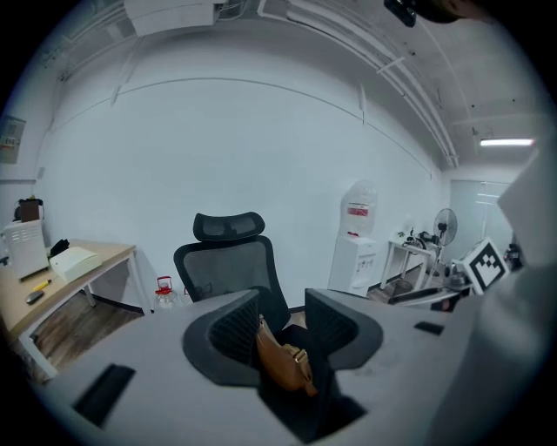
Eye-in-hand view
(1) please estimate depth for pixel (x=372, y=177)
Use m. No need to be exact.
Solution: about 1.26 m
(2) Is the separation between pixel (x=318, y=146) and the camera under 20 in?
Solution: no
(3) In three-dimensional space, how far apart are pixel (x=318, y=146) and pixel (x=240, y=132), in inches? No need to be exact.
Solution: about 26 in
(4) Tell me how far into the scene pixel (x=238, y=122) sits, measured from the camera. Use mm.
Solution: about 819 mm
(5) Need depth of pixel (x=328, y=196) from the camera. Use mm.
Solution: about 1130 mm
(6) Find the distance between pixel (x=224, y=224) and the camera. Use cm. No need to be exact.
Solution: about 65 cm
